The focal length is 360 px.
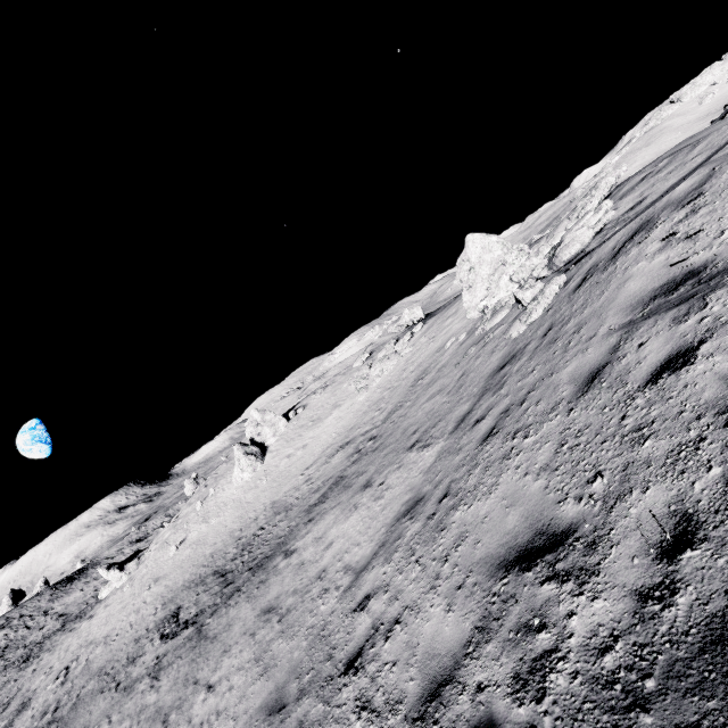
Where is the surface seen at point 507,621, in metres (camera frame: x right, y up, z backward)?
(1.42, -2.53, -3.58)

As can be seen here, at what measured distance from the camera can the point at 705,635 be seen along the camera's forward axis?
223cm

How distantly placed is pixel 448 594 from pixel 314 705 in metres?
3.06

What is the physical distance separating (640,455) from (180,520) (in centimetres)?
3579

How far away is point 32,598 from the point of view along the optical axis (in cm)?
4916

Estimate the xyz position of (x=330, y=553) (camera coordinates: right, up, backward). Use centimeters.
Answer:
(-92, -519, -998)

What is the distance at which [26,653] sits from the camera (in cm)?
3406

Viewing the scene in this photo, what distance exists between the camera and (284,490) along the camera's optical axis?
882 inches

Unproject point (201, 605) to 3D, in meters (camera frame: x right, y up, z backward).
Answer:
(-7.06, -10.53, -15.86)

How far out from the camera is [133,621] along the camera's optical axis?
67.4ft

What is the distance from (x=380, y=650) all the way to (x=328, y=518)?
759 centimetres

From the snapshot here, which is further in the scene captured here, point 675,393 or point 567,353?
point 567,353

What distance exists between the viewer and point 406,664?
4457 millimetres

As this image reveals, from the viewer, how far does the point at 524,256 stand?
14.7m

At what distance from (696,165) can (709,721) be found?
1250 cm

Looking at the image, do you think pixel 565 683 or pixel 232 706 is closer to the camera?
pixel 565 683

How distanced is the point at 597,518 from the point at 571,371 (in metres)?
2.80

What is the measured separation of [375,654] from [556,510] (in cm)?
338

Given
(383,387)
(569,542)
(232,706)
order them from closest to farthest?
(569,542)
(232,706)
(383,387)

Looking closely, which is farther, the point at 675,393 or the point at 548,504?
the point at 548,504

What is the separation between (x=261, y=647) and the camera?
8.85 metres

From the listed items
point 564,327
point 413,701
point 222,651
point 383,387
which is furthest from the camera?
point 383,387

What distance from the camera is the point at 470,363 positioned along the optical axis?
1201cm
